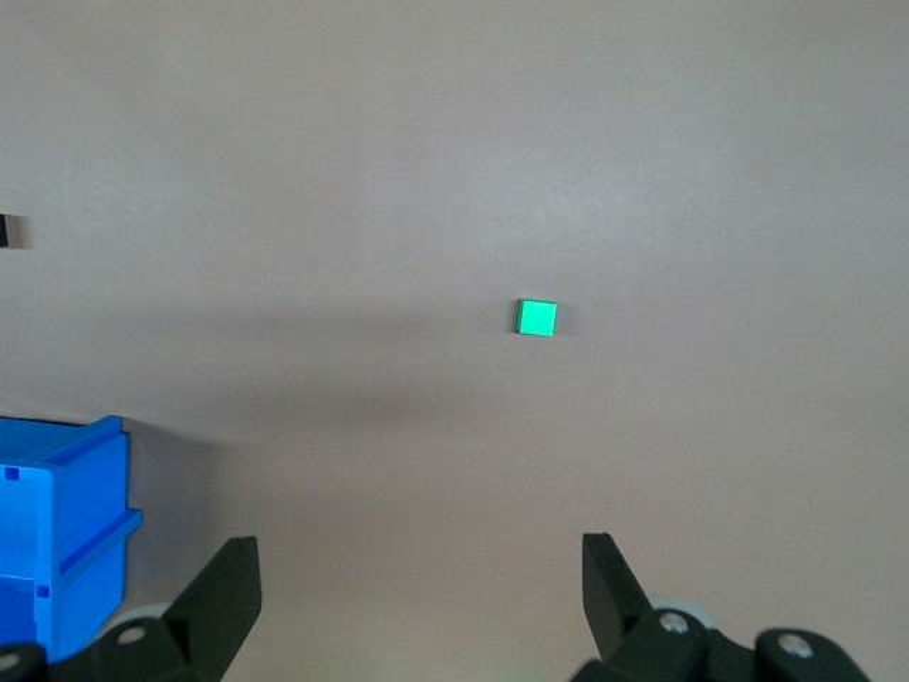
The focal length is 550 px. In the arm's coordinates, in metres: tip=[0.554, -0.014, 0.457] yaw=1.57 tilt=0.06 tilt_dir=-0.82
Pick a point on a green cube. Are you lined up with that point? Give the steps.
Green cube: at (534, 313)
Spot straight below the gripper: (461, 332)
Offset right in the image ≈ 0.079 m
Offset up in the image ≈ 0.025 m
Image right, in the arm's axes = (cos(yaw), sin(yaw)) = (cos(1.57), sin(1.57)) = (0.001, 1.000)
Image up, in the arm's axes = (-sin(yaw), cos(yaw)) = (-1.000, 0.001)
Move = offset right * image right + offset up * image up = 0.079 * (0.001, 1.000) + 0.025 * (-1.000, 0.001) = (-0.025, 0.079) m
Goal = tip + move = (0.554, -0.014) + (-0.025, 0.079) = (0.529, 0.065) m
Length of the move = sqrt((-0.025)^2 + 0.079^2) = 0.083 m
Lined up (within 0.02 m)? 0.083 >= 0.02, so no
